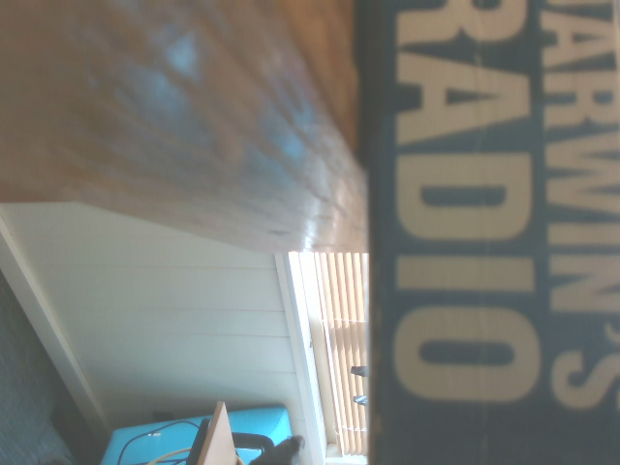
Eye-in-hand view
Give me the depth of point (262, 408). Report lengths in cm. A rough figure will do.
184 cm

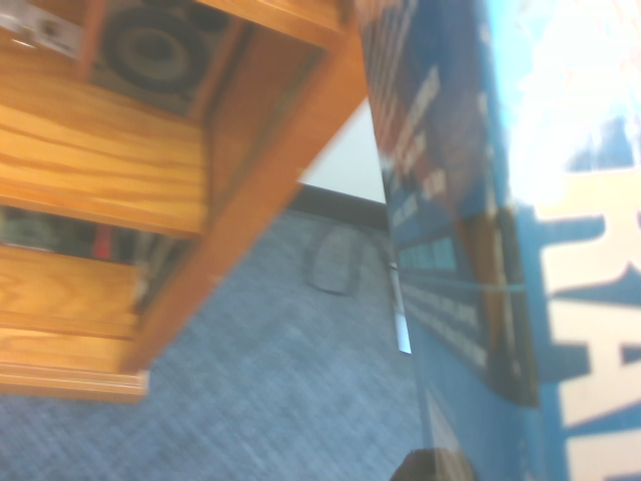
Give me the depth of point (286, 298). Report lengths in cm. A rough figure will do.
128 cm

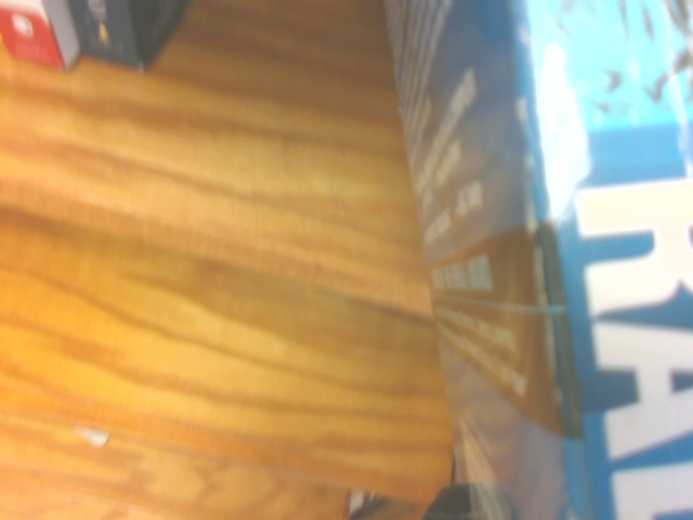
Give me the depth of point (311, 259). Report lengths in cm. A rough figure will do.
22 cm

